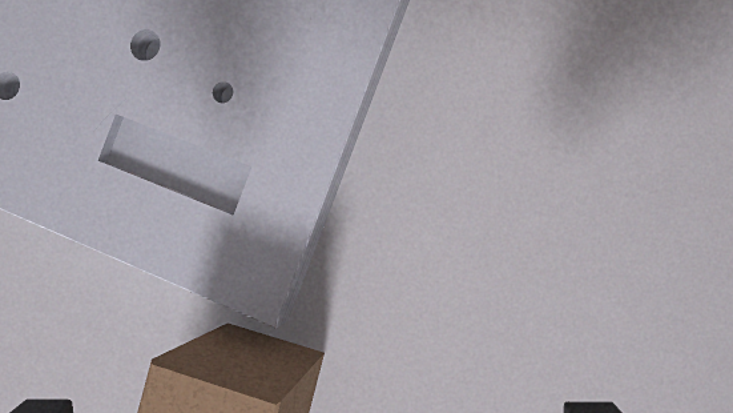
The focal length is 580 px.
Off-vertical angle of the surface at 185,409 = 90°
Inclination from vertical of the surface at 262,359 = 0°
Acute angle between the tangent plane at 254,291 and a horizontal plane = 0°
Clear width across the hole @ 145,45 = 0.01 m
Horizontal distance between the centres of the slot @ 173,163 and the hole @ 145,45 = 0.04 m
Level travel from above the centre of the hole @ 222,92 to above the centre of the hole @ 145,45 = 0.03 m
